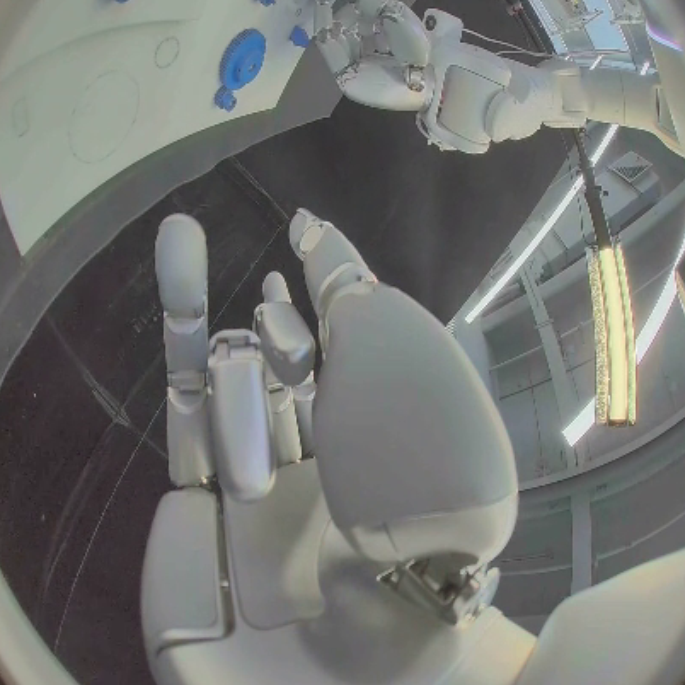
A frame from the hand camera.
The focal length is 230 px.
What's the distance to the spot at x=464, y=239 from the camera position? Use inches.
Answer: roughly 43 in
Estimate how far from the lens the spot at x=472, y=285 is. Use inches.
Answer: roughly 48 in
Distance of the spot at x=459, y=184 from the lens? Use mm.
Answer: roughly 941 mm
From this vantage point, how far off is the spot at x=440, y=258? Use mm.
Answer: roughly 1148 mm
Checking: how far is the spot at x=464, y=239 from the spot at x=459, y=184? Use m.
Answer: roughly 0.25 m
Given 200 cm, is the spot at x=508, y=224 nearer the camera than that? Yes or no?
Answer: yes
